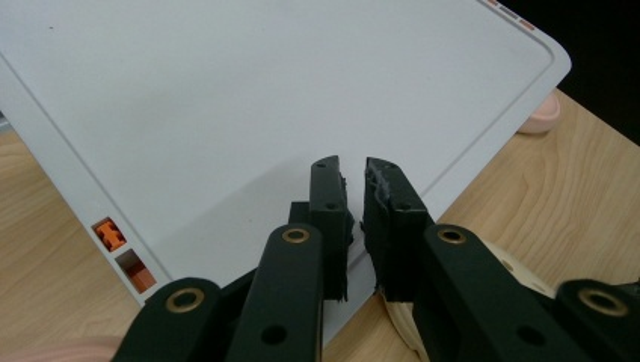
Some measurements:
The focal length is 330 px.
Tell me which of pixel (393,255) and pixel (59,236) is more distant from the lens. Pixel (59,236).
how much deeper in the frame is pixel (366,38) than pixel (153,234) Around 69 mm.
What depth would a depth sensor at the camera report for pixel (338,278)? Around 79 mm.
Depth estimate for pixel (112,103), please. Around 103 mm.
